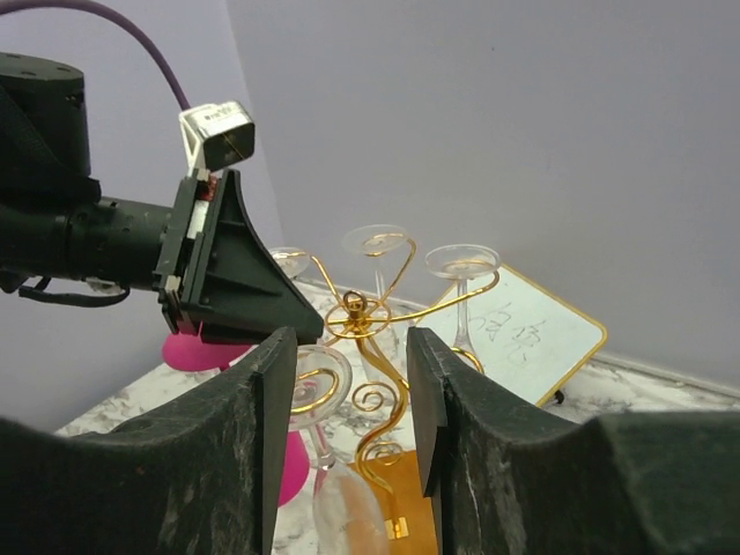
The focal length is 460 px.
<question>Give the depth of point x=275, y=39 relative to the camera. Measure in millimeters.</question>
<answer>I'd estimate 905 millimeters.</answer>
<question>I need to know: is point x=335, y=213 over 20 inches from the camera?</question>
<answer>yes</answer>
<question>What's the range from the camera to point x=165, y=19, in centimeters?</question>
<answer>It's 83.3 centimeters away.</answer>
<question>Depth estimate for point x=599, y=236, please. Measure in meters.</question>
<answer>Looks like 0.713 meters.</answer>
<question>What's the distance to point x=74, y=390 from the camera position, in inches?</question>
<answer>Estimated at 32.3 inches.</answer>
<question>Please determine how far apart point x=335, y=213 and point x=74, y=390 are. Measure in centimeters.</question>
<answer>Straight line: 61.6 centimeters.</answer>
